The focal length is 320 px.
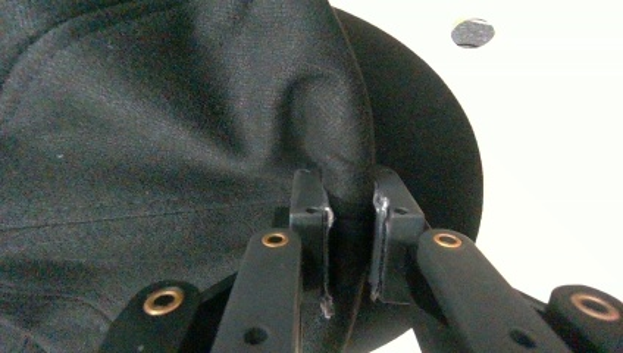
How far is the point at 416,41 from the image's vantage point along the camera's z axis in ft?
1.27

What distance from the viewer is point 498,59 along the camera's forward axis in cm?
35.3

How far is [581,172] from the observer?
0.995ft

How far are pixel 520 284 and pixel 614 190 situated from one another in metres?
0.12

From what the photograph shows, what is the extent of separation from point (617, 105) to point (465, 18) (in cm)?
17.8

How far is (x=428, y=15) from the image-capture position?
0.39 m

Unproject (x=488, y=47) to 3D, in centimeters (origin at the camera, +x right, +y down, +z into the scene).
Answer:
(20.1, -14.5, 35.9)

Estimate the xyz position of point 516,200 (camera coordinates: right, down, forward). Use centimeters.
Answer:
(20.8, 2.5, 32.2)

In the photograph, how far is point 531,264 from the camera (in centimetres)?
31.1

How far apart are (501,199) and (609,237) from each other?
0.09 metres

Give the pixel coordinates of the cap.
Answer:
(182, 111)

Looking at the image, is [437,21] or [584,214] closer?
[584,214]

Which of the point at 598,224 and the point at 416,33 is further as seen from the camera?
the point at 416,33

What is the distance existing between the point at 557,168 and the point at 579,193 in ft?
0.10

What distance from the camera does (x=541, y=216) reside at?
31.1 cm

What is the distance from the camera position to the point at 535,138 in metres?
0.33

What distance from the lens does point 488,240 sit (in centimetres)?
32.8
